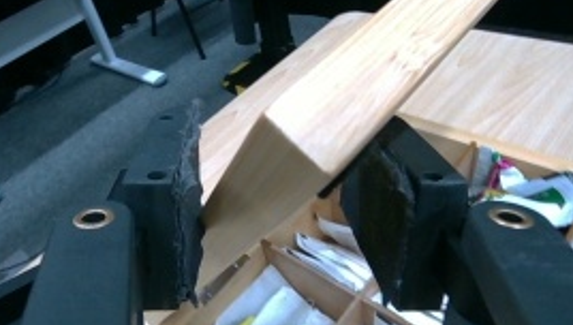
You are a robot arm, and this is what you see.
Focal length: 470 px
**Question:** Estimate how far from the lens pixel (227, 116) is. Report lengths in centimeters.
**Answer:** About 51.4 centimeters.

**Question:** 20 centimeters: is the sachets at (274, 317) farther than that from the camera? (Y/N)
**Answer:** Y

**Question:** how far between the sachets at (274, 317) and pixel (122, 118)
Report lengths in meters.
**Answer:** 1.626 meters

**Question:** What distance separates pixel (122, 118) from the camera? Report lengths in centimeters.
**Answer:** 174.9 centimeters.

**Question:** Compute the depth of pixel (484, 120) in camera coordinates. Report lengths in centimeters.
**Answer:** Somewhere near 44.7 centimeters.

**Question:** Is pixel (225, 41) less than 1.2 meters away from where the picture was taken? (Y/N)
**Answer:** N

